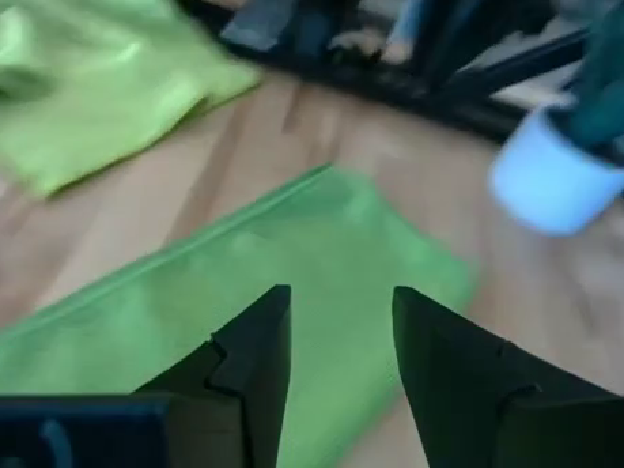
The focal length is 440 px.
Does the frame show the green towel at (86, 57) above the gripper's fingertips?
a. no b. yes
b
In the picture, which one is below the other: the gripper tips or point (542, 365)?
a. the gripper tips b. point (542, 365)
b
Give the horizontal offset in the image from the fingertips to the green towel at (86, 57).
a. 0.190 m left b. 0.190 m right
a
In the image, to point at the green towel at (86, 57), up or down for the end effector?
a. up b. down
a
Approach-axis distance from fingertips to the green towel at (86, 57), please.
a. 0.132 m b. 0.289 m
b
